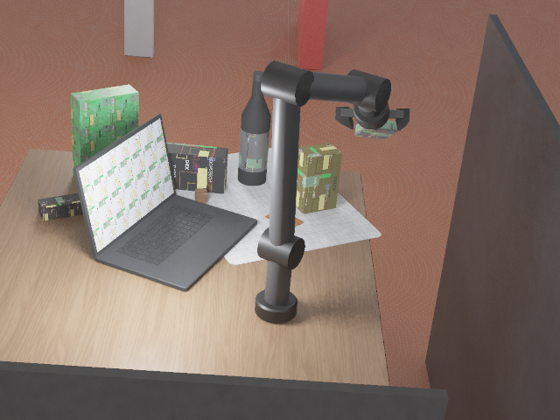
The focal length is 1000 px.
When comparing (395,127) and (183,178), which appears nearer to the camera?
(395,127)

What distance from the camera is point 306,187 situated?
8.142 feet

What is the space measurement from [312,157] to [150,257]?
478 mm

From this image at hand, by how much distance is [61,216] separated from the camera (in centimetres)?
241.0

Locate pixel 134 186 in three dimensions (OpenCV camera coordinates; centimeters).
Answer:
(-34.3, -5.5, 236.5)

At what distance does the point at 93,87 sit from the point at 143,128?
243.1cm

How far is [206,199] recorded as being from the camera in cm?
252.2

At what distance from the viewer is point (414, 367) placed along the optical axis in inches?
119.93

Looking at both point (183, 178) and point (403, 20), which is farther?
point (403, 20)

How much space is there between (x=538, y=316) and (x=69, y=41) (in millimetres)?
3814

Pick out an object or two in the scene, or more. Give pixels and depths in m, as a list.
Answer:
- laptop [151, 213]: 2.439 m
- bottle [255, 136]: 2.559 m

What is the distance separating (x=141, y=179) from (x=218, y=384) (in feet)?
3.360

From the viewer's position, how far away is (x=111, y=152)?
7.465 ft

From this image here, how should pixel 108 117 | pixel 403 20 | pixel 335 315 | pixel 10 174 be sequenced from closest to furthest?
pixel 335 315
pixel 108 117
pixel 10 174
pixel 403 20

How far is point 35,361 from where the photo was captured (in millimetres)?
1935

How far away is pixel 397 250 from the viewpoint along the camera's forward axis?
3639 mm

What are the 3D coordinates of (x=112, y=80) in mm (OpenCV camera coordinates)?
(-805, -624, 4822)

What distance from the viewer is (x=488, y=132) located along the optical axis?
245.3 cm
